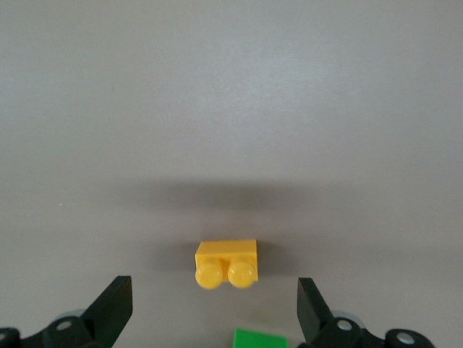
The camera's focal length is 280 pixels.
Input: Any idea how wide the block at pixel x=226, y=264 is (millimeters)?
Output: 43
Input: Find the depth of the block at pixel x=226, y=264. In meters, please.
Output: 0.287
